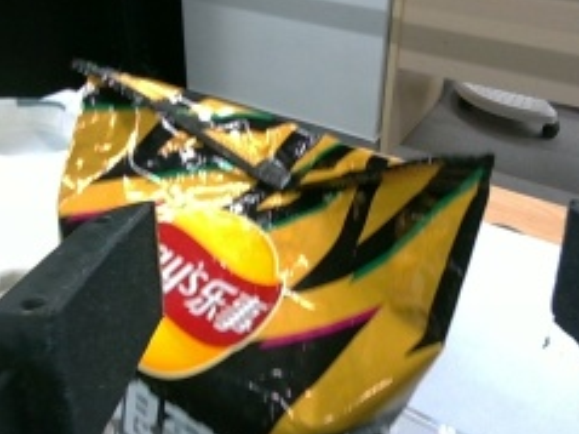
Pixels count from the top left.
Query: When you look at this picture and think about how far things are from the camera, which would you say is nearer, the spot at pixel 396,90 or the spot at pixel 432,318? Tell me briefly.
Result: The spot at pixel 432,318, by the look of it.
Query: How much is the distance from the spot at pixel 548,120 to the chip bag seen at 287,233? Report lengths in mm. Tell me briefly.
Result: About 1887 millimetres, straight-line.
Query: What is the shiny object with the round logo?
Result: A bag of Lay's chips
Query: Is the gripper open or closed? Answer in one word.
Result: Open
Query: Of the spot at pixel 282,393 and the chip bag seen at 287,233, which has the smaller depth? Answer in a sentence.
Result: The spot at pixel 282,393 is in front.
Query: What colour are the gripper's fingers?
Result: Black
